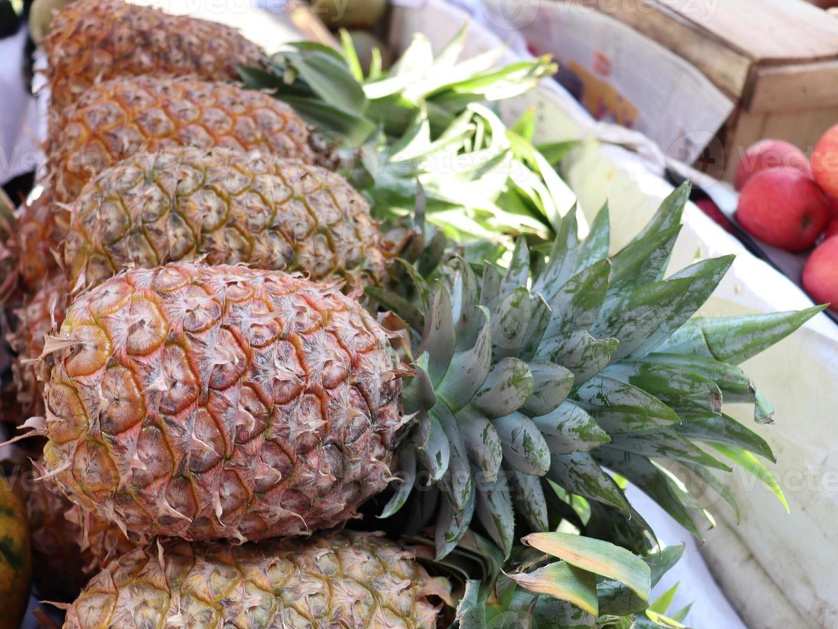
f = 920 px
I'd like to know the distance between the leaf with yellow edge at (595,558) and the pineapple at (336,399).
112 millimetres
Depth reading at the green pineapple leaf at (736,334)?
390 millimetres
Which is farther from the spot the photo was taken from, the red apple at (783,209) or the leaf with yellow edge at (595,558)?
The red apple
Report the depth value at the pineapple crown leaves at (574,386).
383 millimetres
